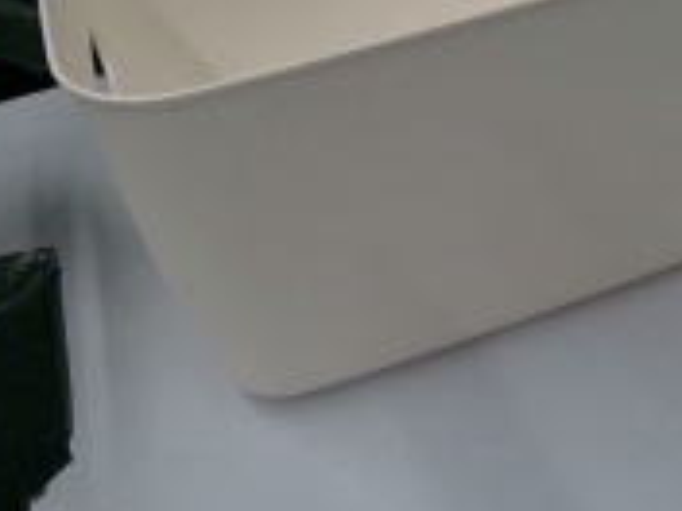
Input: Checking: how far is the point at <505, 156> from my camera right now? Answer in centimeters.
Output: Looks like 25.3 centimeters.
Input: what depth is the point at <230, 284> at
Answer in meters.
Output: Close to 0.264 meters.
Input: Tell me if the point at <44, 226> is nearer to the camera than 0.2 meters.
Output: No
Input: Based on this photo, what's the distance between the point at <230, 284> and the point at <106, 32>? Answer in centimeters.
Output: About 13.2 centimeters, straight-line.
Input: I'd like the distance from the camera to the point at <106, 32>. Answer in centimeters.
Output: It's roughly 33.3 centimeters from the lens.
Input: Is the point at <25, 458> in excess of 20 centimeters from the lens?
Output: No
